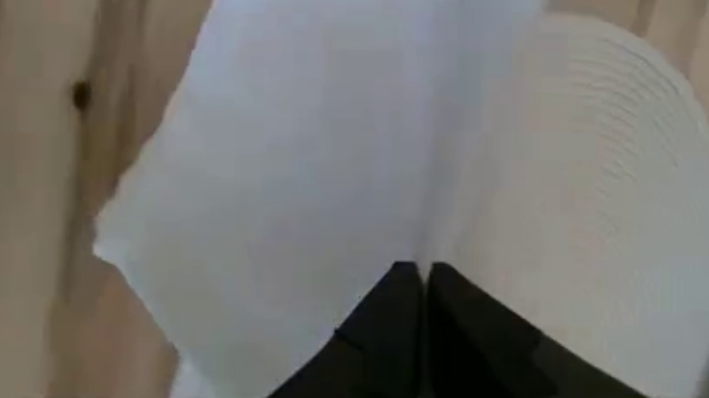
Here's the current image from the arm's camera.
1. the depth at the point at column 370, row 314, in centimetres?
About 7.9 cm.
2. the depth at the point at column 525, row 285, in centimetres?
About 28.3 cm.
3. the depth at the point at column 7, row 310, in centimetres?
About 17.5 cm.
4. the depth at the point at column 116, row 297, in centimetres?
About 19.0 cm.
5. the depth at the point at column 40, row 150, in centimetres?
About 17.0 cm.
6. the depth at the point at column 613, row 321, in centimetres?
About 32.5 cm.
